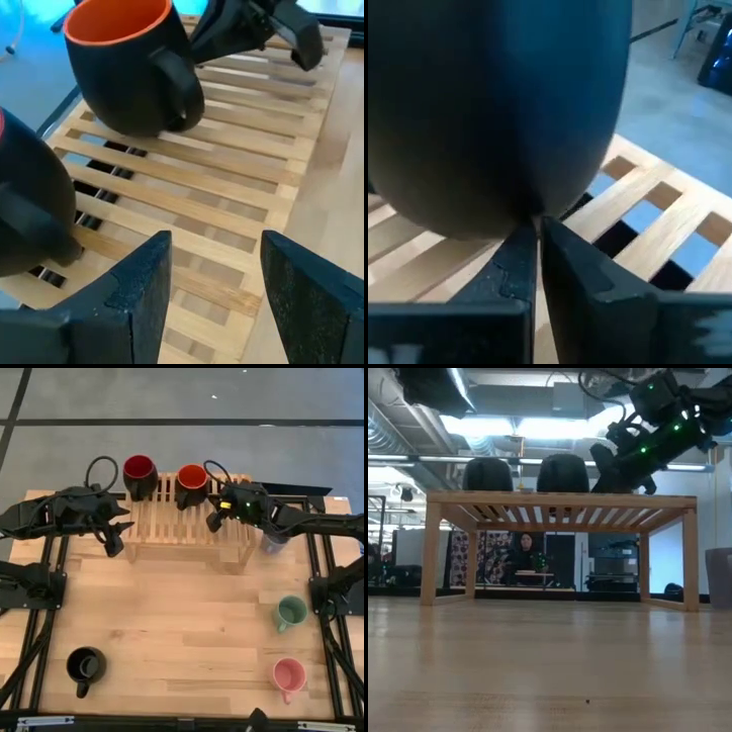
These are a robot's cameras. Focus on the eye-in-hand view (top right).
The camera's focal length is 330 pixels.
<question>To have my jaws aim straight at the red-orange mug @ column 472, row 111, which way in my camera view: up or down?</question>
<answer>up</answer>
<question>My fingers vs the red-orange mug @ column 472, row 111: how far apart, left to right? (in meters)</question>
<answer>left by 0.018 m</answer>
